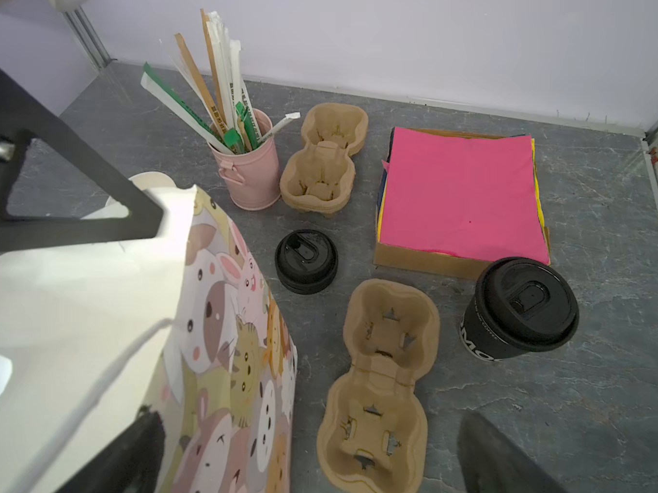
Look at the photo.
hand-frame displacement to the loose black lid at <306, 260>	left 0.3 cm / down 12.6 cm / forward 33.1 cm
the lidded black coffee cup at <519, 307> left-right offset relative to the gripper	right 19.9 cm
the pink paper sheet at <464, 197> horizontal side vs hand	right
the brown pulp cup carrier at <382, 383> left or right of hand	right
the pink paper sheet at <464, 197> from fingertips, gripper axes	right 21.8 cm / down 5.7 cm / forward 38.1 cm
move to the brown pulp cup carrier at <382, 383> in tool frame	right 8.1 cm / down 19.4 cm / forward 19.6 cm
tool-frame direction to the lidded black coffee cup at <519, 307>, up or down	down
